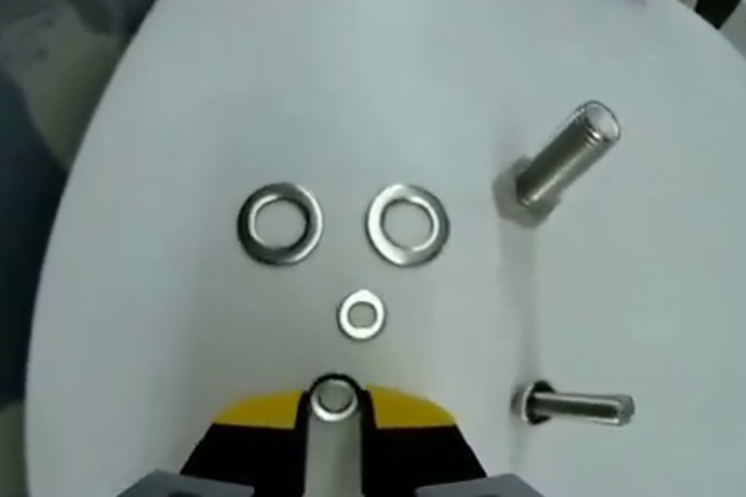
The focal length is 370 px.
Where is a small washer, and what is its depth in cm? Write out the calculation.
Position in the image: (360, 314)
Opposite edges: (361, 290), (361, 340)
Size in pixels = 340 - 290 = 50 px
Physical size ~ 2.0 cm
Distance from the camera = focal length * physical size / size in pixels = 370 * 2.0 / 50 = 14.8 cm
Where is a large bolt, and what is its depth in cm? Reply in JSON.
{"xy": [556, 163], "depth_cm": 11.7}
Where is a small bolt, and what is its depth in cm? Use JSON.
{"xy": [573, 407], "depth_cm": 9.3}
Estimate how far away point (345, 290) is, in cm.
14.3
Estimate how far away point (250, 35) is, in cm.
19.3
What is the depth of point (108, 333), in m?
0.135
